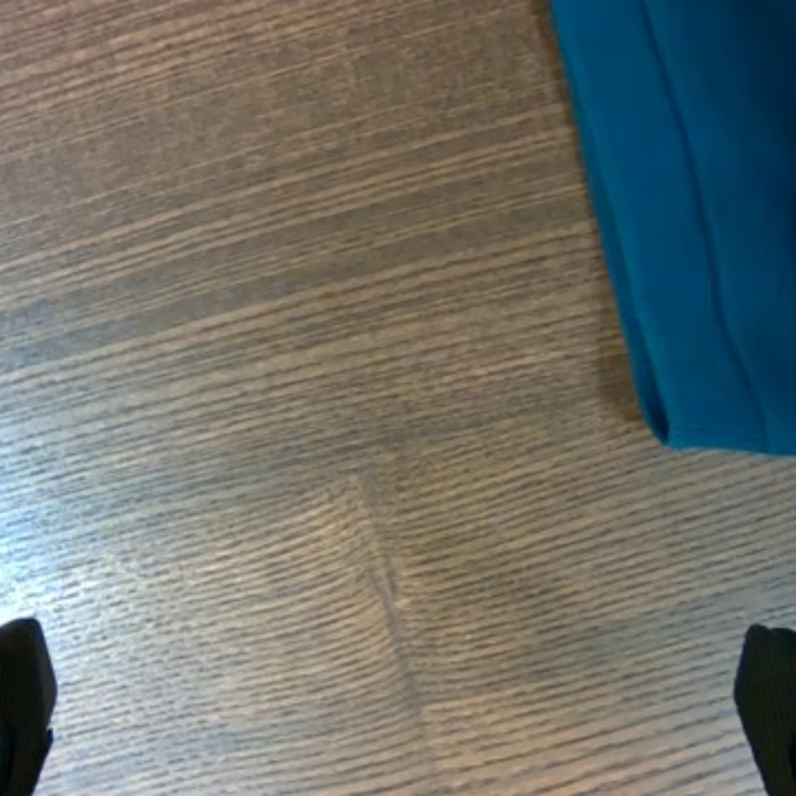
Prompt: How far away is the blue cloth at (x=710, y=78) from the hand's fingertips?
Response: Approximately 13.9 cm.

